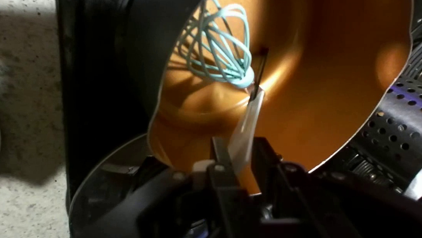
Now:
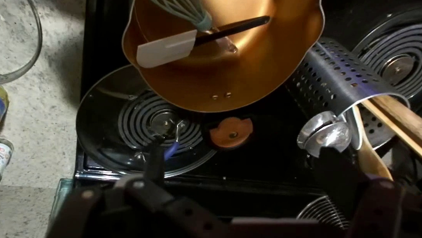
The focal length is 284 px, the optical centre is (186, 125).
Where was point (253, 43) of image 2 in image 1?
[283, 81]
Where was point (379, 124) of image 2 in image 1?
out of view
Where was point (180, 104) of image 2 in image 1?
hidden
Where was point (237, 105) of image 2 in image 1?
hidden
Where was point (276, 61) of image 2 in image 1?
[330, 102]
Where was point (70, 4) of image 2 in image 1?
[37, 75]
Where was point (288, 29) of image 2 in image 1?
[338, 61]
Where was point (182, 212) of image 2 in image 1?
on the gripper
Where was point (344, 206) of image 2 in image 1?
on the gripper
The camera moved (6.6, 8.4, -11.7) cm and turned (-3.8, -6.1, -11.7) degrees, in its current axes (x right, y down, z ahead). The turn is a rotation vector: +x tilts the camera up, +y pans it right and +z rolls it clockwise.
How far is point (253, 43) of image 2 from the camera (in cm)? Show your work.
In image 1: (283, 81)
Lens distortion: small
With the camera's turn undone = (283, 81) rotated by (3.8, 6.1, 11.7) degrees = (329, 84)
Shift in x = 329 - 253 = 76 px
Pixels from centre = 329 - 186 = 143 px
Depth = (focal length · move right - pixels from centre · move ahead) / shift = (284 · 6.6 - 143 · (-11.7)) / 76 = (1874.4 - (-1673.1)) / 76 = 3547.5 / 76 = 46.7 cm
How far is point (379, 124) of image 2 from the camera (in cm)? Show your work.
In image 1: out of view, so can't triangulate
Depth ≈ 45.5 cm
